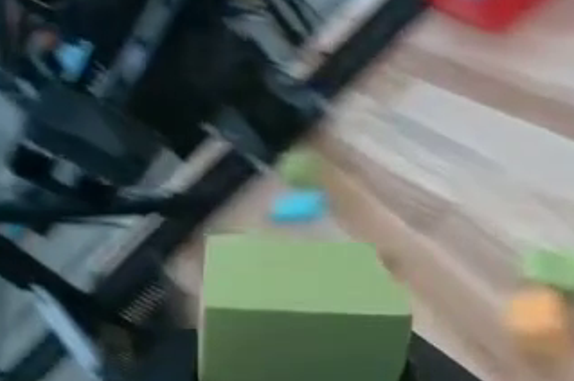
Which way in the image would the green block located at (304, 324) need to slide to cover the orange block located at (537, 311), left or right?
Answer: right
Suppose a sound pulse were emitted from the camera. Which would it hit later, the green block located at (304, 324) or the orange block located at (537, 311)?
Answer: the orange block
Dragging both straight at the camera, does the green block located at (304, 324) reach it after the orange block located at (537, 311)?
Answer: no
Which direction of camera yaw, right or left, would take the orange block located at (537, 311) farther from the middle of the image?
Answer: left
